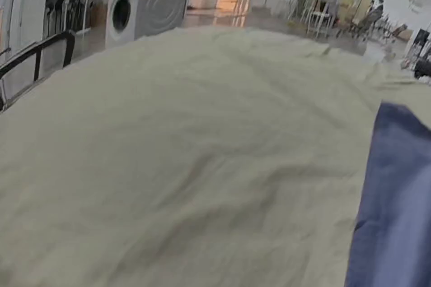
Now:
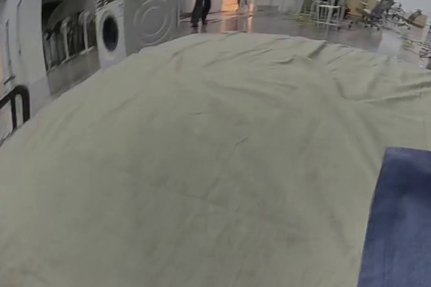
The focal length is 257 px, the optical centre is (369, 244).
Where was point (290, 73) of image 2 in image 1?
[315, 63]
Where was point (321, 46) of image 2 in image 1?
[329, 49]
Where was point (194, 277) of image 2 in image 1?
[296, 127]
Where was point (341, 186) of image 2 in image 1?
[360, 115]
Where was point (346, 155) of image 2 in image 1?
[361, 106]
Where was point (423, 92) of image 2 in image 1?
[403, 87]
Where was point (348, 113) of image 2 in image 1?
[358, 89]
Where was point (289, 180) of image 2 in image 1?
[335, 108]
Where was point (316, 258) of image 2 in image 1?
[354, 133]
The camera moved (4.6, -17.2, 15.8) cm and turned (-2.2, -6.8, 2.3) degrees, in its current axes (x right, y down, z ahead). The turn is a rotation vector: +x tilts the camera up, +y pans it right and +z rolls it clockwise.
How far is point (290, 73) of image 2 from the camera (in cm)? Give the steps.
In image 1: (315, 63)
Lens distortion: too large to triangulate
Depth by eye ≈ 35.9 cm
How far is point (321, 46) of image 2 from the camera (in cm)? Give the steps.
In image 1: (329, 49)
Lens distortion: too large to triangulate
Depth by eye ≈ 54.8 cm
